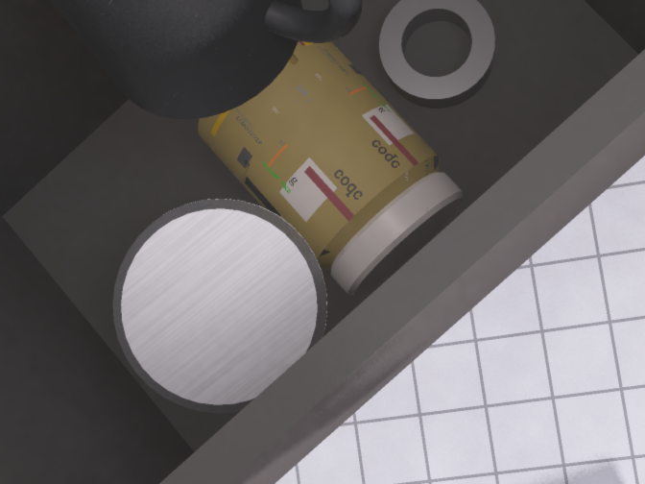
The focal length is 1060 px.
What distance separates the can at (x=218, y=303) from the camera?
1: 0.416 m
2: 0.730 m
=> 1
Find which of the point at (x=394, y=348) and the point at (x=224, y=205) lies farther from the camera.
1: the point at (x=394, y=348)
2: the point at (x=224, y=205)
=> 2
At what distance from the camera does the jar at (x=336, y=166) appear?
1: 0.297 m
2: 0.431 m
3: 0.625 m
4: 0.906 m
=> 2
